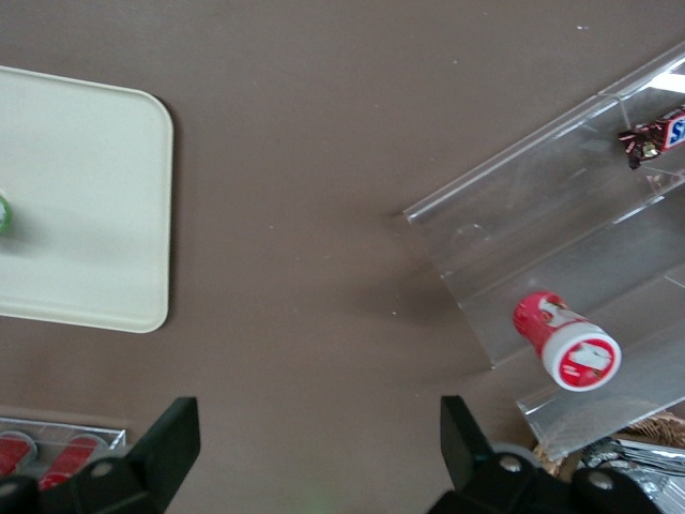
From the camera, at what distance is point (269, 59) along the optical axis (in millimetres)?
396

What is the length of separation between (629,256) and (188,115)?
510mm

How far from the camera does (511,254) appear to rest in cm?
47.0

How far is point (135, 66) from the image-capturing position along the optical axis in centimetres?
39.4

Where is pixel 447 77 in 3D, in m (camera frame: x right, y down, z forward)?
(0.099, -0.178, 0.406)

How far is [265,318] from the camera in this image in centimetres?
48.9

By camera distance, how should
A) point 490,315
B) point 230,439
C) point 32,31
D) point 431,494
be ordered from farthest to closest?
1. point 431,494
2. point 230,439
3. point 490,315
4. point 32,31

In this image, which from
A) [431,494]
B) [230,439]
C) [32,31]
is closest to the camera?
[32,31]

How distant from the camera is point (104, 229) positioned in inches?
17.53

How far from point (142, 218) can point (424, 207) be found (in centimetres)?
30.4

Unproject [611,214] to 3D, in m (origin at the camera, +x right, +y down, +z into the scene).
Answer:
(0.295, -0.048, 0.457)

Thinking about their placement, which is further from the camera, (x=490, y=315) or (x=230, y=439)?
(x=230, y=439)

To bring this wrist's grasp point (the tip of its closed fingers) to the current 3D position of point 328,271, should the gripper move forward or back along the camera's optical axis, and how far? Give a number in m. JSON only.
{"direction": "forward", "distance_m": 0.316}

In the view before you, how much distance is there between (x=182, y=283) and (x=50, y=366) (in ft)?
0.68

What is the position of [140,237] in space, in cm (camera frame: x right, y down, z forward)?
(-22.6, -2.2, 44.9)

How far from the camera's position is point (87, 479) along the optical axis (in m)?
0.09

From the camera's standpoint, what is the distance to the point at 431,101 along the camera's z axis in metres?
0.41

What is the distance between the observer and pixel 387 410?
1.769 feet

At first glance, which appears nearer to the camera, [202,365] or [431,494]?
[202,365]

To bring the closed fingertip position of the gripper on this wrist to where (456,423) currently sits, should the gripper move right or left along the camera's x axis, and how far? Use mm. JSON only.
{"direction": "right", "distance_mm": 40}

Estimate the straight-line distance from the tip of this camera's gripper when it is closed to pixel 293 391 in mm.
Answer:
393

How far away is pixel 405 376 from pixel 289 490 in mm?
246

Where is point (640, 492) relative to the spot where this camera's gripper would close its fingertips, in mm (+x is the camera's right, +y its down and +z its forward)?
(71, -4, -69)

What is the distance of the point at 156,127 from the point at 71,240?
0.16 metres

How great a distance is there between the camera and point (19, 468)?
49.8 cm

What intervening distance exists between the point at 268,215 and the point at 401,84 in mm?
193

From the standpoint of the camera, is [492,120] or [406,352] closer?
[492,120]
